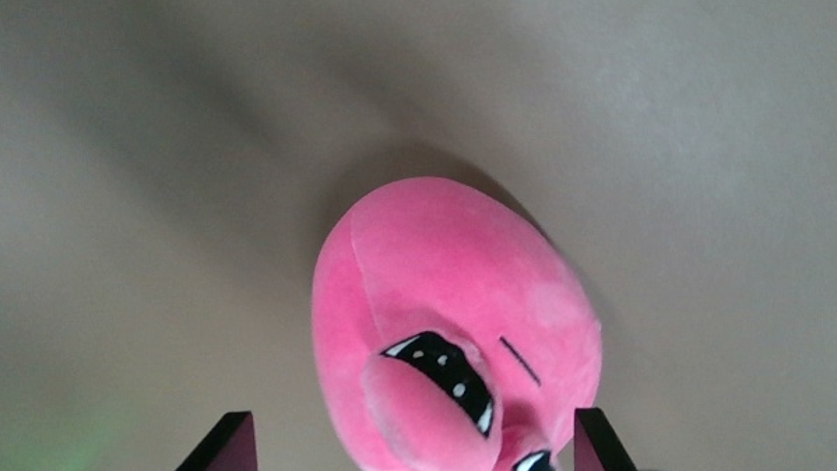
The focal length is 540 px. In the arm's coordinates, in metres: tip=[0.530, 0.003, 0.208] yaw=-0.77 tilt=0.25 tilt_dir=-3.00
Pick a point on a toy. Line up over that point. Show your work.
Toy: at (457, 345)
Going straight down, the gripper lands at: (454, 293)
Gap right in the image ≈ 0.004 m
Gap up in the image ≈ -0.014 m
Image right, in the arm's axes = (cos(yaw), sin(yaw)) = (cos(-0.77), sin(-0.77)) = (0.718, -0.696)
Image up, in the arm's axes = (-sin(yaw), cos(yaw)) = (0.696, 0.718)
Move = gap right · image right + gap up · image up = 0.004 · (0.718, -0.696) + (-0.014) · (0.696, 0.718) = (-0.007, -0.013) m
New position = tip + move = (0.530, 0.003) + (-0.007, -0.013) = (0.523, -0.010) m
Distance to move = √((-0.007)² + (-0.013)²) = 0.015 m
Lined up before the move (within 0.02 m)? 0.015 < 0.02, so yes
